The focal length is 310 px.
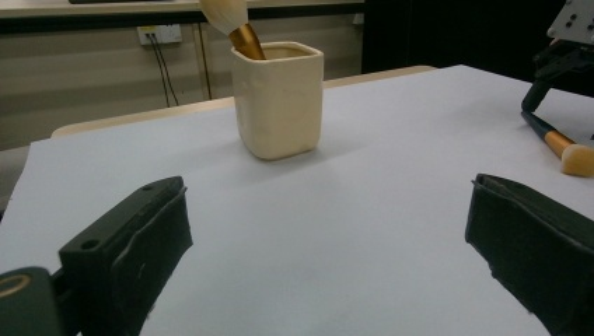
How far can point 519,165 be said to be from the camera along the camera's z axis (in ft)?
1.090

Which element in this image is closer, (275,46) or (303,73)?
(303,73)

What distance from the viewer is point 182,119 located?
1.423ft

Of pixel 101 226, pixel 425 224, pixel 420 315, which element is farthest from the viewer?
pixel 425 224

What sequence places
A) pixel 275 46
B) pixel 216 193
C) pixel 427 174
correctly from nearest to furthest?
pixel 216 193 → pixel 427 174 → pixel 275 46

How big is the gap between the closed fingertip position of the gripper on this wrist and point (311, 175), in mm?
201

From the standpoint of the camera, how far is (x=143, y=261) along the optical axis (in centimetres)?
7.0

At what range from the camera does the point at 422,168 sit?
1.072ft

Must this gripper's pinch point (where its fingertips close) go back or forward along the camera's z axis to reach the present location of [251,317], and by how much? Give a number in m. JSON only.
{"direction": "forward", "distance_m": 0.073}

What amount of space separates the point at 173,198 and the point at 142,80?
1472 mm

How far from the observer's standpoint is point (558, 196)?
0.286 meters

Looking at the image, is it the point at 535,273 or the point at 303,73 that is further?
the point at 303,73

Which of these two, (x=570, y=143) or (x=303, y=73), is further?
(x=570, y=143)

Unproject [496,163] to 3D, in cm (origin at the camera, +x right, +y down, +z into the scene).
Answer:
(22.1, -0.6, 33.6)

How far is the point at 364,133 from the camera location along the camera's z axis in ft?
1.306

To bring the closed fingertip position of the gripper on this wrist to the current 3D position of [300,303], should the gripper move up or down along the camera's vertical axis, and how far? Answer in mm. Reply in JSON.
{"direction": "down", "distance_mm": 79}

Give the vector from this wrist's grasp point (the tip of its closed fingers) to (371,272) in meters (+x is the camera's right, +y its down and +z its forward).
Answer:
(0.043, 0.066, 0.100)

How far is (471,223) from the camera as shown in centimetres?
9.0

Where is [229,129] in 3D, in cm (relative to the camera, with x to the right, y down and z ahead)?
(-9.2, -5.2, 40.8)

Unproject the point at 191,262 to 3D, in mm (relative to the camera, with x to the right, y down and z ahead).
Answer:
(-78, 69, 221)

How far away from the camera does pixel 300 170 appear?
0.325 meters

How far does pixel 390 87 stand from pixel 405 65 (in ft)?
3.744

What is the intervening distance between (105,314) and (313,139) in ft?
0.973

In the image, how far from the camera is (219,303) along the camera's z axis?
0.636 feet

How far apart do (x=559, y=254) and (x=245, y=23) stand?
12.20 inches

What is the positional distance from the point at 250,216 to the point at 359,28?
186.0cm

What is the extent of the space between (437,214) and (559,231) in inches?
8.44
